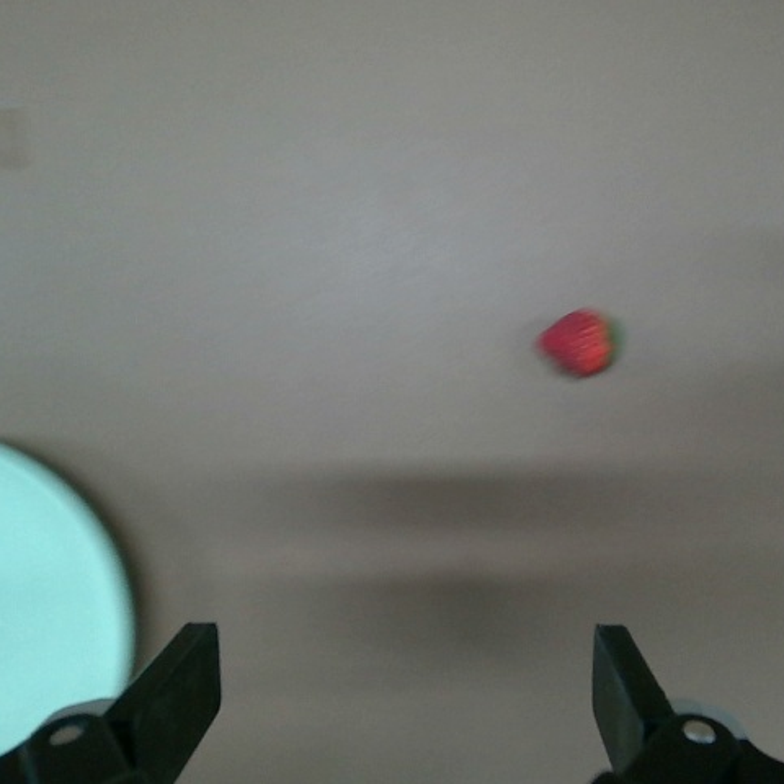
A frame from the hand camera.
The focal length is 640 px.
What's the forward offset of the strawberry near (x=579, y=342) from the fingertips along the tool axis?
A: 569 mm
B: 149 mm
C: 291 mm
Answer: B
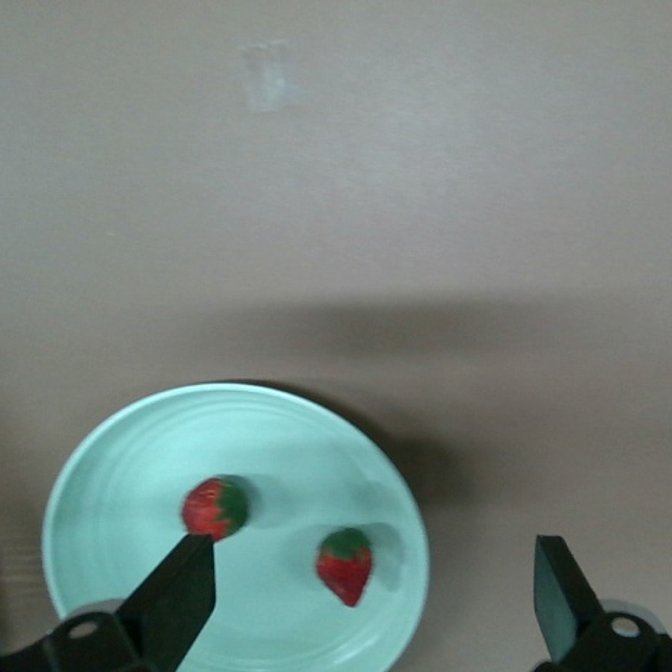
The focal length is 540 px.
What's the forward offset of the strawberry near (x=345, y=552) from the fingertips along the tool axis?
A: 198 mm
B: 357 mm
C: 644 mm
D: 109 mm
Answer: D
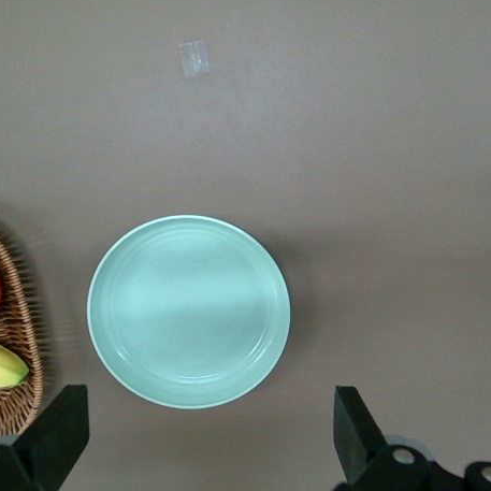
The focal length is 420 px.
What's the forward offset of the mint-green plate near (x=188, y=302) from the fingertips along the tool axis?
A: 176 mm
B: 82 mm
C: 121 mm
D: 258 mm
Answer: D
